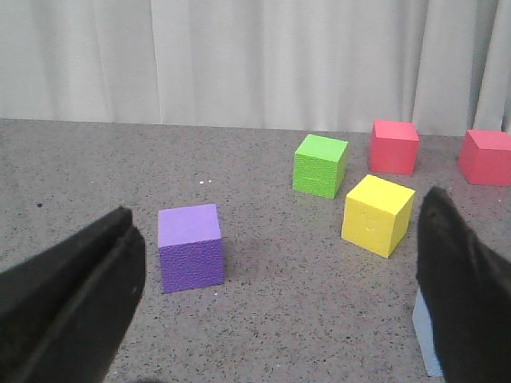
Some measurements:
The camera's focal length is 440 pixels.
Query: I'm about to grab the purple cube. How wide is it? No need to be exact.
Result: It's about 6 centimetres across.
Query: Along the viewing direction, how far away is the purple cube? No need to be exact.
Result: 43 centimetres, roughly.
